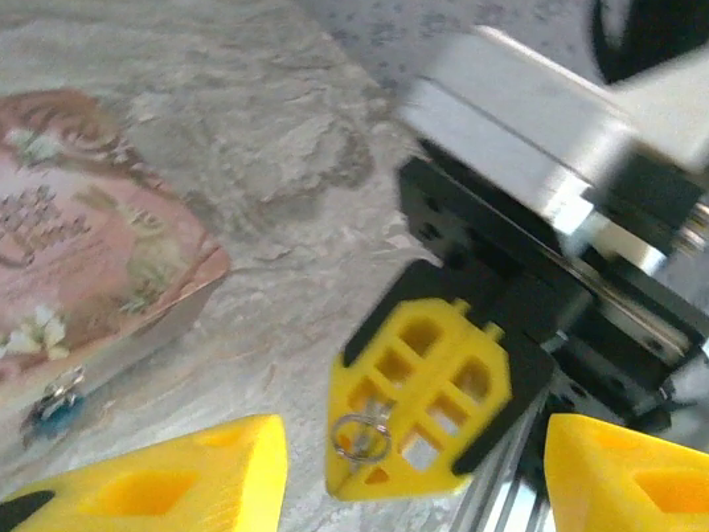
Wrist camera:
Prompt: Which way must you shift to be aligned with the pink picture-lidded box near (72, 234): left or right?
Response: left

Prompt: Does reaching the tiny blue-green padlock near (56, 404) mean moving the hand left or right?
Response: left

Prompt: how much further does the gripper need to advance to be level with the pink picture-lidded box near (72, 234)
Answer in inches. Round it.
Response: ~8 inches

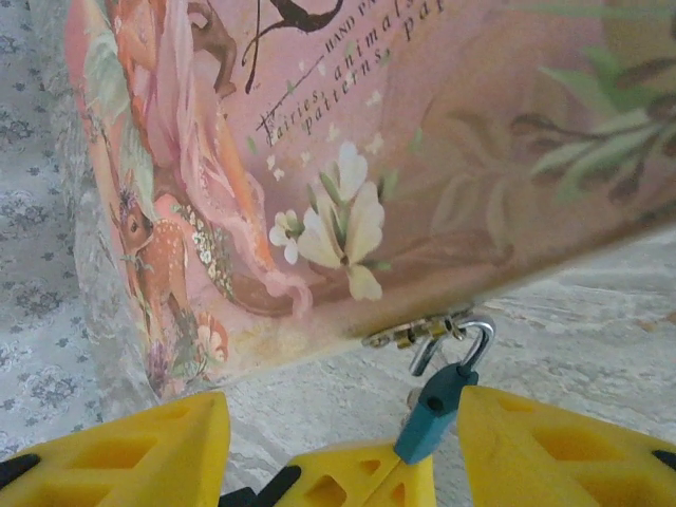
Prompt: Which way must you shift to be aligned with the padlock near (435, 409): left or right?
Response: right

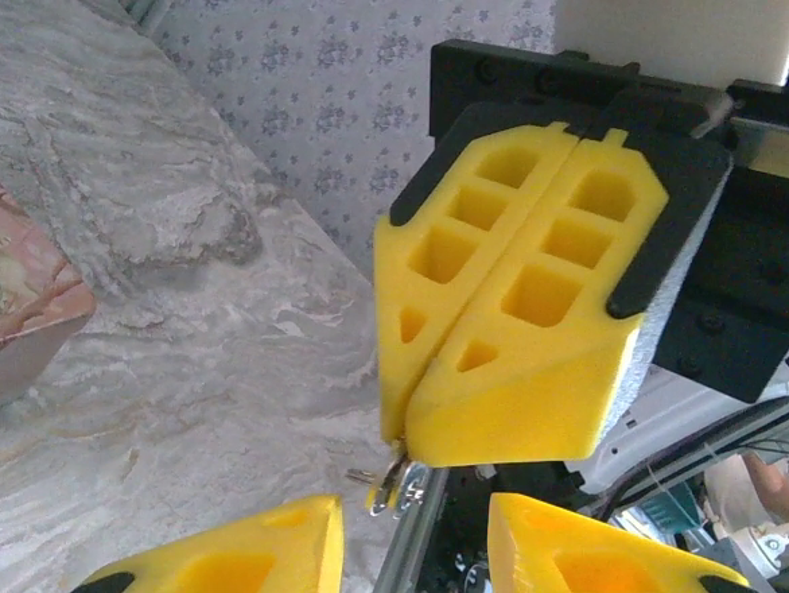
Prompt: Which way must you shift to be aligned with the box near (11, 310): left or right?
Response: left

